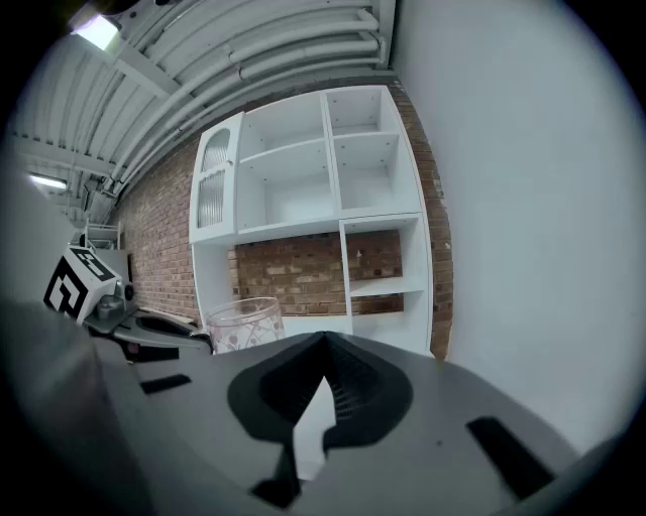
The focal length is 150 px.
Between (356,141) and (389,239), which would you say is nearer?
(356,141)

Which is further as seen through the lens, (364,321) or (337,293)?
(337,293)

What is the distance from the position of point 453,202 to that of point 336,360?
0.950 m

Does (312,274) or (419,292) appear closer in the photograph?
(419,292)

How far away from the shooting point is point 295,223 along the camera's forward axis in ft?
1.732

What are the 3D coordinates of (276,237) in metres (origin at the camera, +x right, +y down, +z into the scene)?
(-0.252, -0.104, 0.758)

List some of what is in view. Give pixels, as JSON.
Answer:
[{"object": "cup", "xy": [245, 323]}]

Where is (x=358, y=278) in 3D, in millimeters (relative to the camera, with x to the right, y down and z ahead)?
(181, 114, 803)

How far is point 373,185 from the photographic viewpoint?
71.5cm

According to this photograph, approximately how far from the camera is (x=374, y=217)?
1.582ft

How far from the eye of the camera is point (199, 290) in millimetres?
627

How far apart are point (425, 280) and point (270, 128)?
1.091 meters

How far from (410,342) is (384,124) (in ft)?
3.326

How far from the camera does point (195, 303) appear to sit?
3.338 ft

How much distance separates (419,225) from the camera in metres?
0.463

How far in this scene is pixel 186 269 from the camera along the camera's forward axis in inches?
40.20

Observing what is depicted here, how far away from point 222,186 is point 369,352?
2.570 feet

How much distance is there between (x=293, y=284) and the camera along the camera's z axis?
86.6 centimetres
